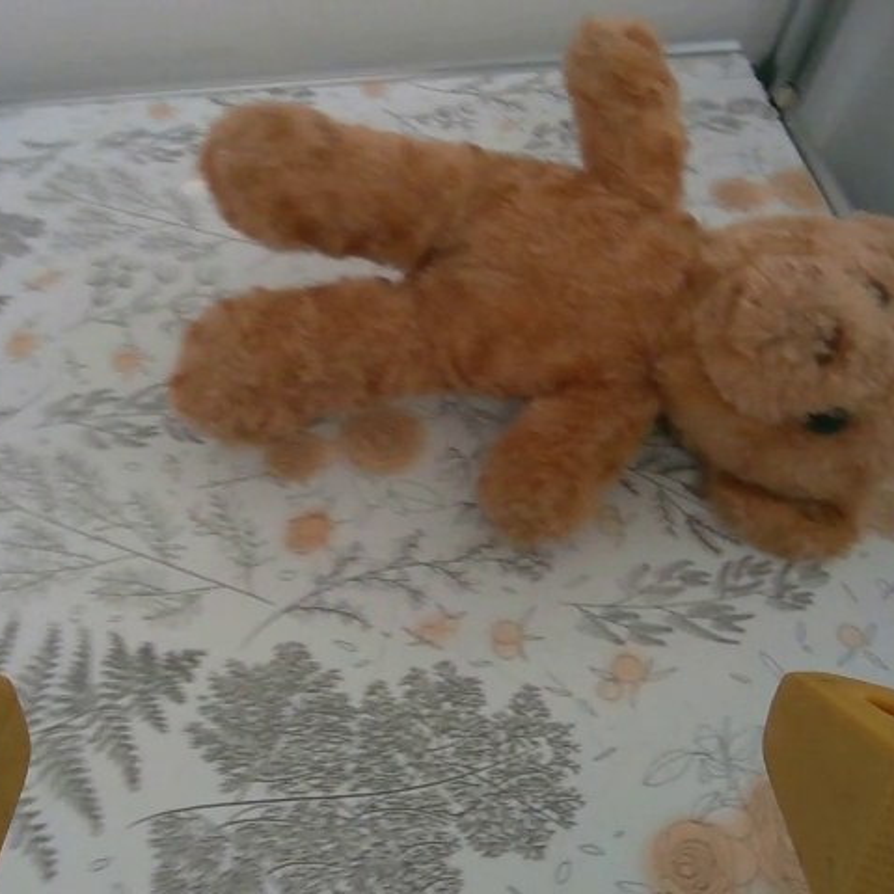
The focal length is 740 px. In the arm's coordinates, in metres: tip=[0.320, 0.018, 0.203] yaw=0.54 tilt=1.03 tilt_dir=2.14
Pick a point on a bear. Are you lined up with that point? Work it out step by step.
Bear: at (576, 317)
Spot straight below the gripper: (417, 839)
Error right in the picture ≈ 0.067 m
Error up in the picture ≈ 0.176 m
Picture right, in the arm's axes = (cos(yaw), sin(yaw)) = (cos(0.54), sin(0.54)) = (0.858, 0.514)
Picture up, in the arm's axes = (-sin(yaw), cos(yaw)) = (-0.514, 0.858)
Move = error right × picture right + error up × picture up = 0.067 × (0.858, 0.514) + 0.176 × (-0.514, 0.858) = (-0.033, 0.185) m
New position = tip + move = (0.320, 0.018) + (-0.033, 0.185) = (0.287, 0.203) m
Length of the move = √((-0.033)² + 0.185²) = 0.188 m
Lined up (within 0.02 m)? 0.188 ≥ 0.02, so no
